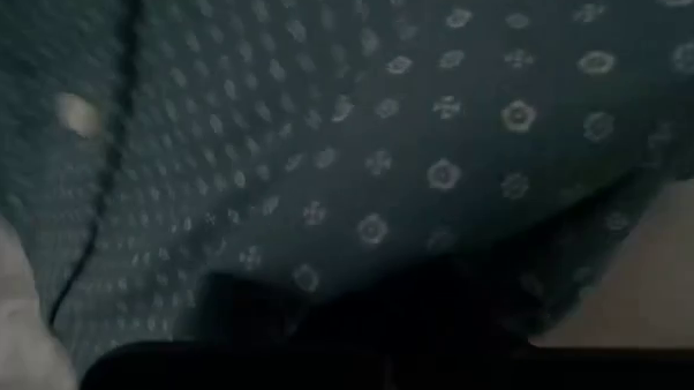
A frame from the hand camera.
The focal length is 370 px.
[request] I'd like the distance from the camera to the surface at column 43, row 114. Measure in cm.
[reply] approx. 21.1cm
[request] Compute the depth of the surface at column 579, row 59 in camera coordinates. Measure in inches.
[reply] approx. 3.2in
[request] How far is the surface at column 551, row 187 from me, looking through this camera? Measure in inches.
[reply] approx. 3.4in
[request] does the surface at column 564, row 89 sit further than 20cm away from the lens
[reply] no
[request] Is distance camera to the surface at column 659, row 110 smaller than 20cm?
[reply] yes
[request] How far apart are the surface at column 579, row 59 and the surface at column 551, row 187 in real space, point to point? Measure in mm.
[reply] approx. 28mm
